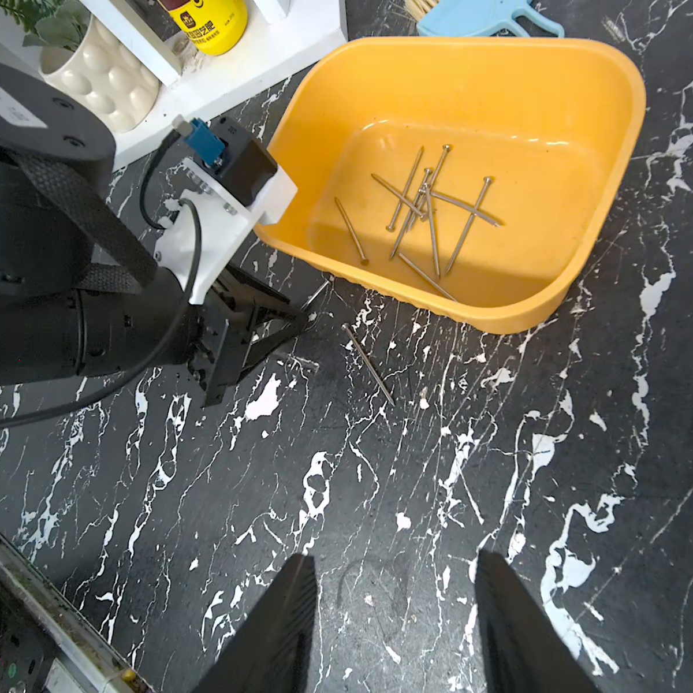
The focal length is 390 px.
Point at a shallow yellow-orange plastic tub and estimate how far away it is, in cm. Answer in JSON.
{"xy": [533, 107], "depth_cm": 26.5}
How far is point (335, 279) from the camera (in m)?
0.33
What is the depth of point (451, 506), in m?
0.25
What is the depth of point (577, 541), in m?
0.22
